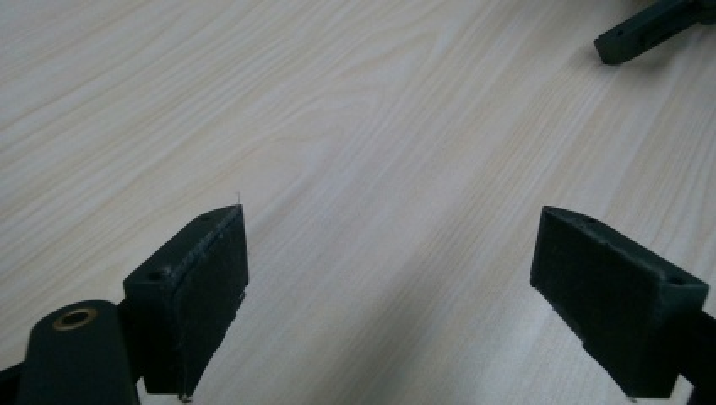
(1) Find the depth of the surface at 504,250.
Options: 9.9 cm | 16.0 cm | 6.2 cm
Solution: 16.0 cm
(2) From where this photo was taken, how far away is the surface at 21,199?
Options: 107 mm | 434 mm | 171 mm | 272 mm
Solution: 171 mm
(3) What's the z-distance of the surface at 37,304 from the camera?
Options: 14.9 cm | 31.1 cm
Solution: 14.9 cm
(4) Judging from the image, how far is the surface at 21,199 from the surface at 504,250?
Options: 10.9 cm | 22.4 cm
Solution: 22.4 cm
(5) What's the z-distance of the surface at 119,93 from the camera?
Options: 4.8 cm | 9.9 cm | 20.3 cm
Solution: 20.3 cm
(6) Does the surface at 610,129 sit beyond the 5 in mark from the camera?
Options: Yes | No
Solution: Yes
